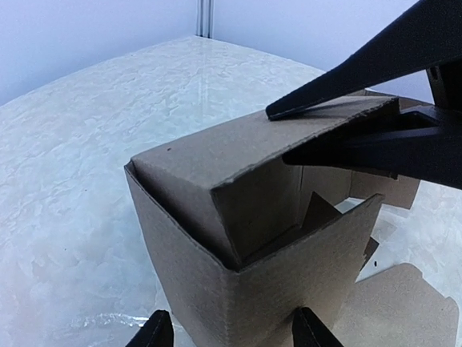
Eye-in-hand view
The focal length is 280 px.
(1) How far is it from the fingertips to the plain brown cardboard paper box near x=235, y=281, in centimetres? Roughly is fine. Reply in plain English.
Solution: Measured from the fingertips, the plain brown cardboard paper box near x=235, y=281 is 4 cm away.
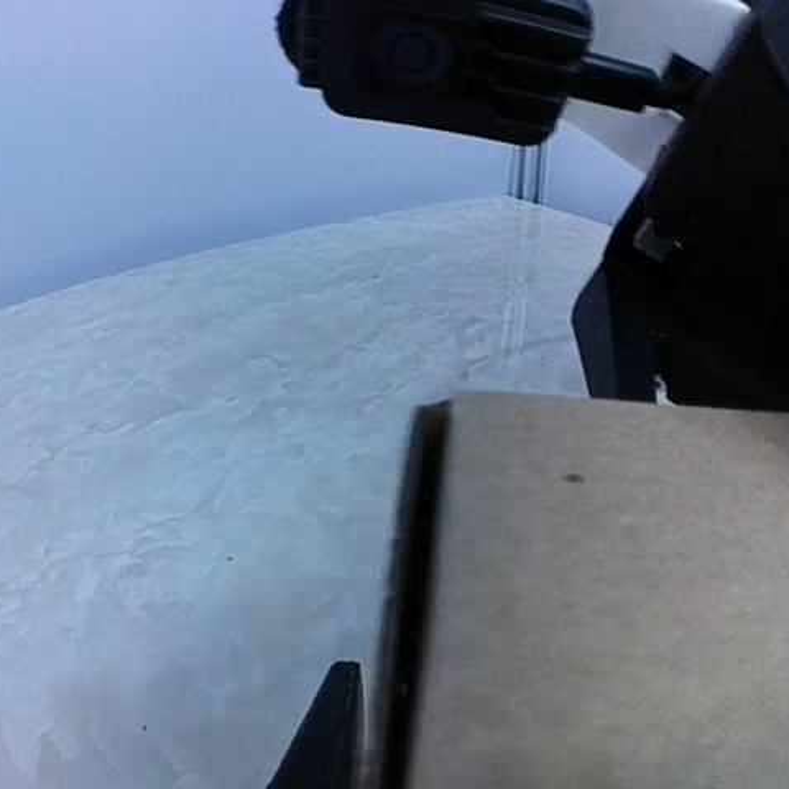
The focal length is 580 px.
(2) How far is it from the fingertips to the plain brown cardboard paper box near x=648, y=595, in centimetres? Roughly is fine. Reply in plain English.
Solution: Measured from the fingertips, the plain brown cardboard paper box near x=648, y=595 is 6 cm away.
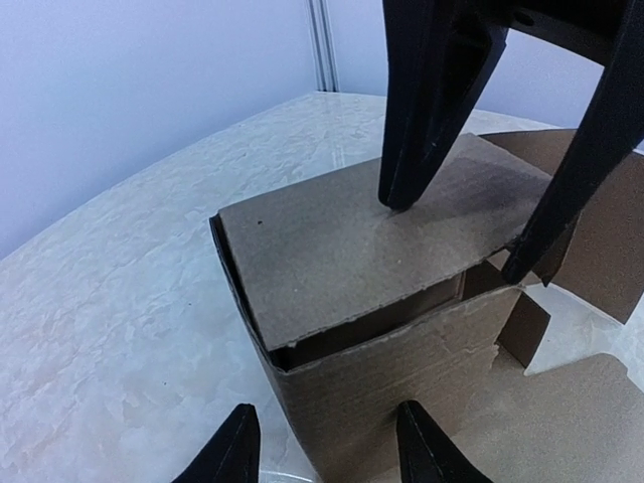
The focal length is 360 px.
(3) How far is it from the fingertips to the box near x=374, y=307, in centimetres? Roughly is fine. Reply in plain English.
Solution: Measured from the fingertips, the box near x=374, y=307 is 4 cm away.
